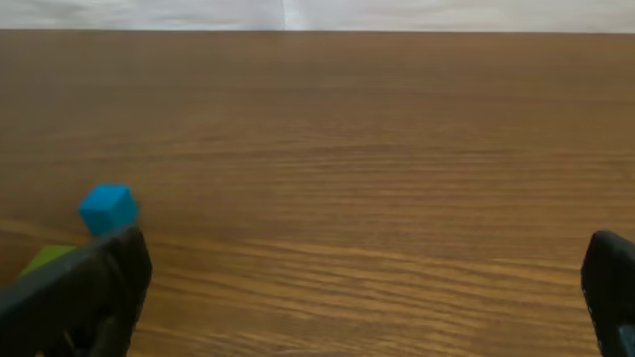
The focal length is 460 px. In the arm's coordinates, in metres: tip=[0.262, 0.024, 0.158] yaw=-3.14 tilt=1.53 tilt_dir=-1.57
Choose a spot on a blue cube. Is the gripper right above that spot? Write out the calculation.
Blue cube: at (107, 209)
Where the gripper would land: below the image
Gap right in the image ~ -0.198 m
Gap up in the image ~ 0.174 m
Image right, in the arm's axes = (cos(yaw), sin(yaw)) = (cos(-3.14), sin(-3.14)) = (-1.000, -0.002)
Image up, in the arm's axes = (-sin(yaw), cos(yaw)) = (0.002, -1.000)
Move = gap right * image right + gap up * image up = -0.198 * (-1.000, -0.002) + 0.174 * (0.002, -1.000) = (0.198, -0.174) m
Goal = tip + move = (0.262, 0.024) + (0.198, -0.174) = (0.460, -0.150) m
Length of the move = sqrt(0.198**2 + (-0.174)**2) = 0.264 m
Lined up (within 0.02 m)? 0.264 >= 0.02, so no
